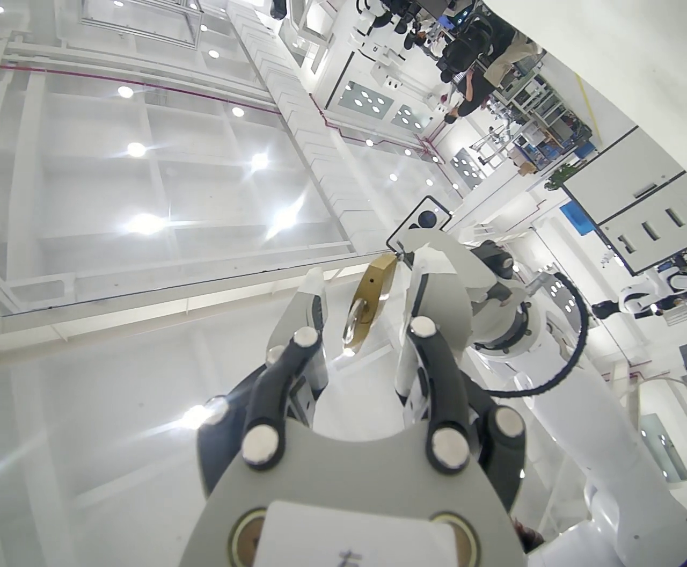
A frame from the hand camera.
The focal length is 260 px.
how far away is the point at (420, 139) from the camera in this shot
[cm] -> 631.2 centimetres.
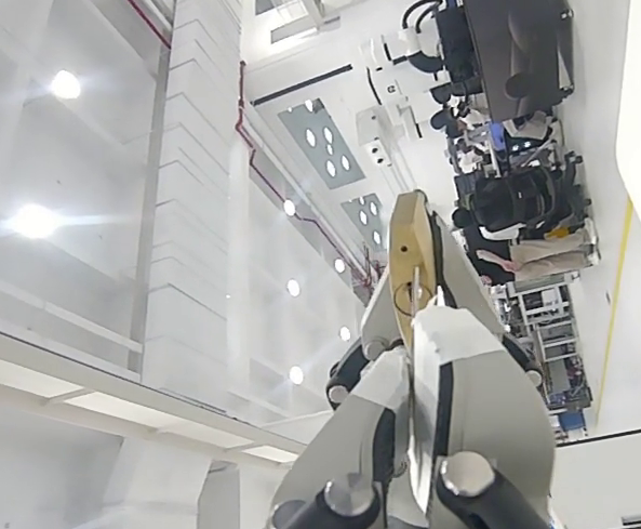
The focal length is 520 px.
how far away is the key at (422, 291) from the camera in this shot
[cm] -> 17.6 centimetres.
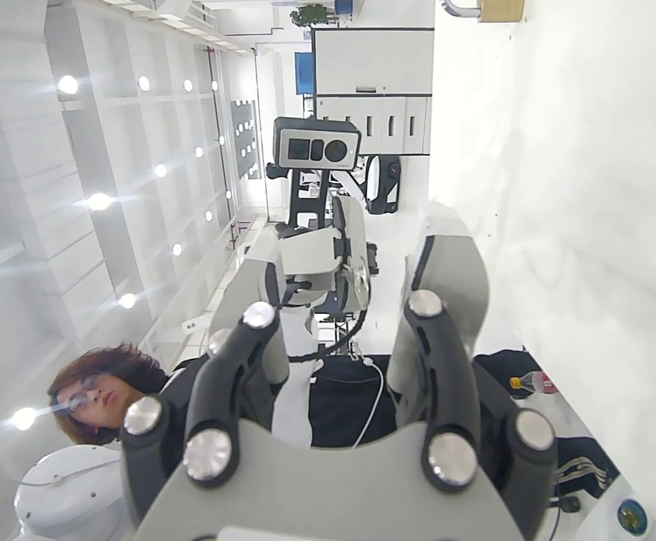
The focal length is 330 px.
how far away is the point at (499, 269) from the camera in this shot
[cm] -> 31.2 centimetres.
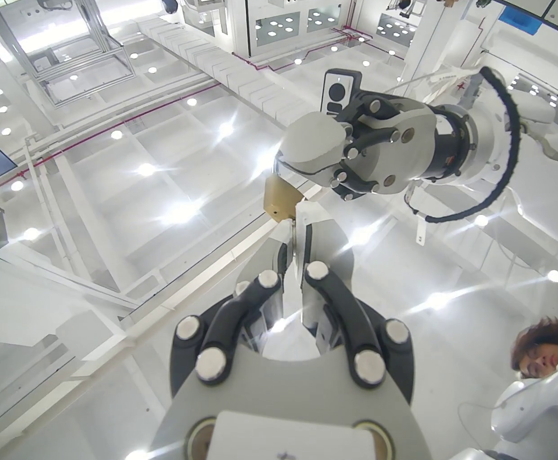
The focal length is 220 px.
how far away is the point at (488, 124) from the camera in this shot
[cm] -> 15.1 centimetres.
